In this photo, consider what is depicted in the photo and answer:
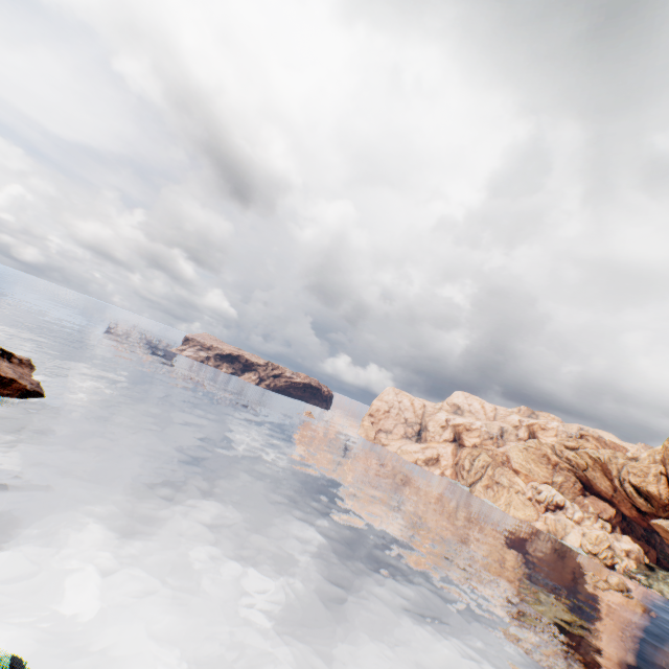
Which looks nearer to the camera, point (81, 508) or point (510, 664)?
point (81, 508)

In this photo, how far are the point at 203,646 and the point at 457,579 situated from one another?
42299 mm

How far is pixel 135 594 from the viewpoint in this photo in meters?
26.9

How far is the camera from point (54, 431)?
4762 centimetres

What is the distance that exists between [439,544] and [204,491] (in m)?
45.2

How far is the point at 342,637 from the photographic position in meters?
31.2

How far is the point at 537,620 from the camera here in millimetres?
49438

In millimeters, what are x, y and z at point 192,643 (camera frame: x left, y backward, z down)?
(10500, -24797, 22898)

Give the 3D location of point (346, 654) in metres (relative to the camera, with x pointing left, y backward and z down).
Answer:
(-1.06, -29.36, 28.12)

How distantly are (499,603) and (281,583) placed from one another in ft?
119

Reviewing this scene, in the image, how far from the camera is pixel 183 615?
88.0ft

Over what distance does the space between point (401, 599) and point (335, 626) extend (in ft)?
42.1

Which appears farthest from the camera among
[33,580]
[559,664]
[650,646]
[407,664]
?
[650,646]

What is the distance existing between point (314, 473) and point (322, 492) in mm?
10315

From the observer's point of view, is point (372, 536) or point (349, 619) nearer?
point (349, 619)

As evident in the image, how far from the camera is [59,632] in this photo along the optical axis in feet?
71.8

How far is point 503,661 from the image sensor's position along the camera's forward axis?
37062 mm

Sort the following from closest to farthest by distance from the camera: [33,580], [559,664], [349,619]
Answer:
1. [33,580]
2. [349,619]
3. [559,664]

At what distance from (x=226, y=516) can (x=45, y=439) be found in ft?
86.0

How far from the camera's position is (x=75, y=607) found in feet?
78.6

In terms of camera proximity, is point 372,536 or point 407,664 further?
point 372,536

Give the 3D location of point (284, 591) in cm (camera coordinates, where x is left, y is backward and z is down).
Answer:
(508, -3422, 2625)

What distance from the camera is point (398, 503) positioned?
78562 mm
